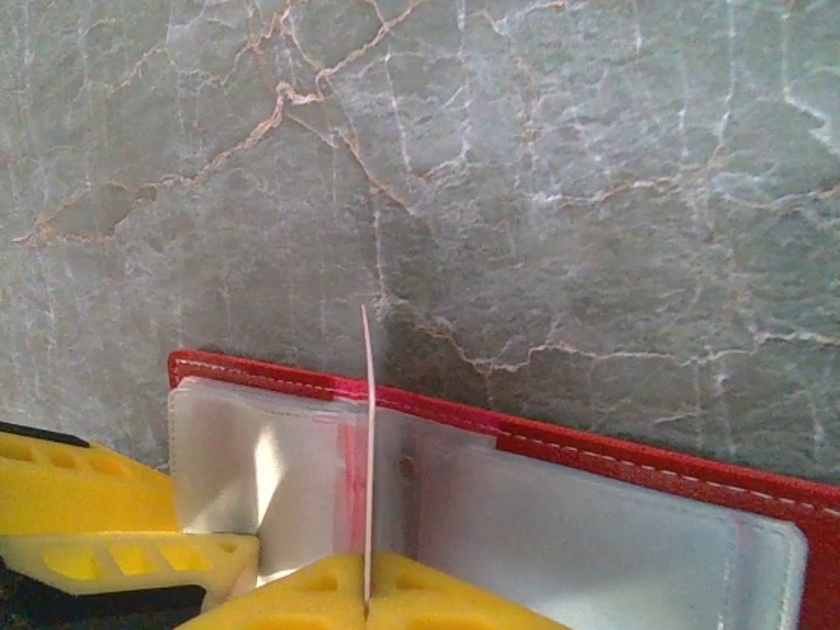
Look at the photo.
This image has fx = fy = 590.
Distance and direction, both horizontal and vertical, from the gripper's aim to the open red card holder near [606, 530]? In inches, please. Use signs: + is right and down. -> (1.5, -0.2)
Estimate the distance between the camera and the open red card holder near [606, 530]. In inches, please. -> 3.8
The credit card near [370, 455]: how far in front of the fingers, along the direction the hand points? In inches, please. -> 1.2
